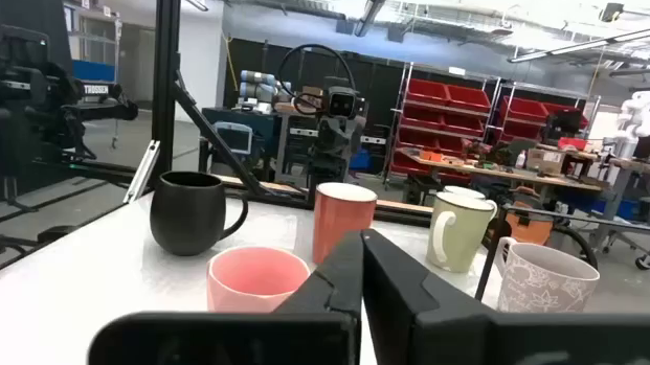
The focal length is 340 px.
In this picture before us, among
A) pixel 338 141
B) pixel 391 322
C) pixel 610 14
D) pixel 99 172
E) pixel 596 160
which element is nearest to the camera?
pixel 391 322

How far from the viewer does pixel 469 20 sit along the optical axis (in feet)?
15.200

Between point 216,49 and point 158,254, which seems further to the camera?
point 216,49

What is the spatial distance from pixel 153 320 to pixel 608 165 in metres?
3.967

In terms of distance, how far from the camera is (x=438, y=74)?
14.176 ft

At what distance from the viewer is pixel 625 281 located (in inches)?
109.53

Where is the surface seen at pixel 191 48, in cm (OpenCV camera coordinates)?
(-198.1, -198.0, 498.1)

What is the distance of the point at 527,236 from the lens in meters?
2.791

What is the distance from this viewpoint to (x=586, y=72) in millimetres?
4773

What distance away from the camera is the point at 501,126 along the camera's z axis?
381.1cm

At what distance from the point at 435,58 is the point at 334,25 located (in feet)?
5.174

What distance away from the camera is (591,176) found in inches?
130.28

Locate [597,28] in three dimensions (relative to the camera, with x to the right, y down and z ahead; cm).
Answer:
(353.8, -200.1, 436.5)

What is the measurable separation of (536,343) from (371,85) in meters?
4.422

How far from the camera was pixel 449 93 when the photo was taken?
3819 mm

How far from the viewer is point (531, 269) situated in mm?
416

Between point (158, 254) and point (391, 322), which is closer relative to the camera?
point (391, 322)

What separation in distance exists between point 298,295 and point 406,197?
3497 mm

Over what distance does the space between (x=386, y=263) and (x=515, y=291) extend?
1.453ft

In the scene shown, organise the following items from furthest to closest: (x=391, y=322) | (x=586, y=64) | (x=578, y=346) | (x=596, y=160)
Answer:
(x=586, y=64) → (x=596, y=160) → (x=391, y=322) → (x=578, y=346)

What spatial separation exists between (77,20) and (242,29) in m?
2.136

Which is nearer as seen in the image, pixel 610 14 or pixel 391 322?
pixel 391 322

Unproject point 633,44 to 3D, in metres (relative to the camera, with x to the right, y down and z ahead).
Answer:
(4.057, -1.816, 4.418)
